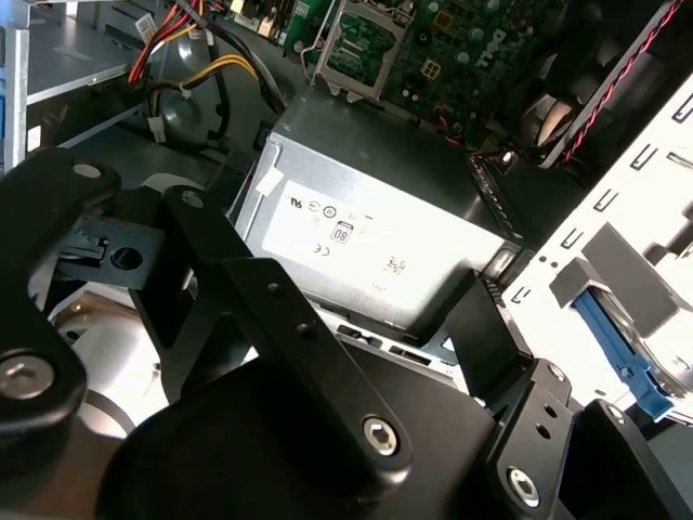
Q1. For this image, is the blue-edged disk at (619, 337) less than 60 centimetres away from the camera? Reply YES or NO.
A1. YES

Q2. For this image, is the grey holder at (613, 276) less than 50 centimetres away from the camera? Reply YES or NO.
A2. YES

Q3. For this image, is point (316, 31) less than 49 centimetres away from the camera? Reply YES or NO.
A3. YES

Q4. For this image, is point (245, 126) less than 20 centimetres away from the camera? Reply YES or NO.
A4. NO

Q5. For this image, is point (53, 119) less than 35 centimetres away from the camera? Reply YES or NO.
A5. YES

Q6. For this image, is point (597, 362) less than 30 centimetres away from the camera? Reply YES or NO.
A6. NO

